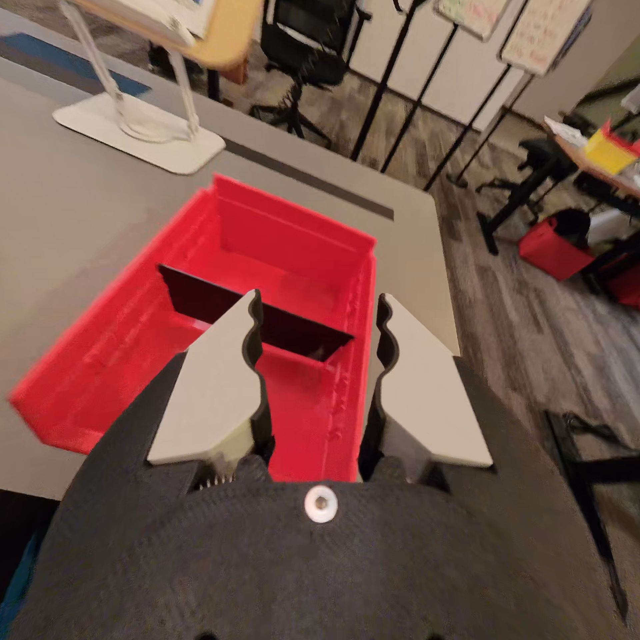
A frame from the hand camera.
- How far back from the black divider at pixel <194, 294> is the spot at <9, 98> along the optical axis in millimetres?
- Around 155 mm
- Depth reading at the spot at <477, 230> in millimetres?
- Around 2274 mm
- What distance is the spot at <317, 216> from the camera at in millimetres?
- Around 335 mm
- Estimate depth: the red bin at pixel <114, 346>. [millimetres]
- Around 221 mm
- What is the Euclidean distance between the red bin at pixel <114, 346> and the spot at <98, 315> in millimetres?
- Around 37 mm
